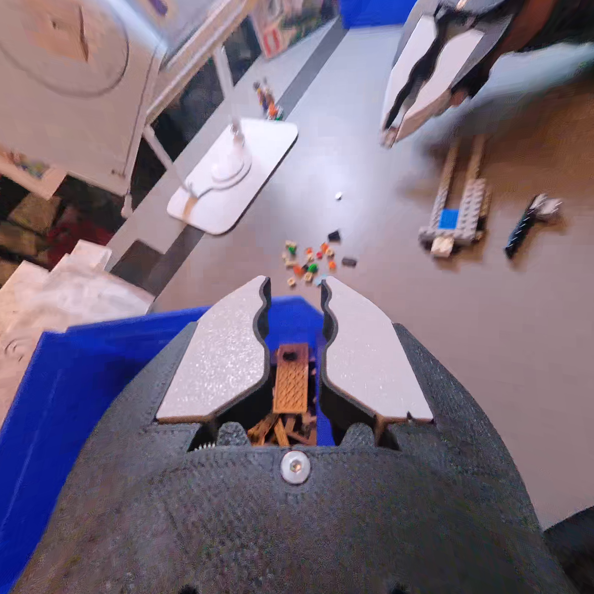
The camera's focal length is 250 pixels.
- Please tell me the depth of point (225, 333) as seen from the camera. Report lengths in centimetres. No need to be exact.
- about 9 cm
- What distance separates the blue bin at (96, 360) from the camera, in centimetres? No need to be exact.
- about 30 cm
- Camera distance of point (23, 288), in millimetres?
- about 306 mm
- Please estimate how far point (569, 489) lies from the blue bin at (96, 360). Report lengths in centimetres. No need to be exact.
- about 45 cm
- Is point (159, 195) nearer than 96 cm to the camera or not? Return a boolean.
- true
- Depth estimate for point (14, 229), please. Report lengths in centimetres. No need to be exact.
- about 211 cm
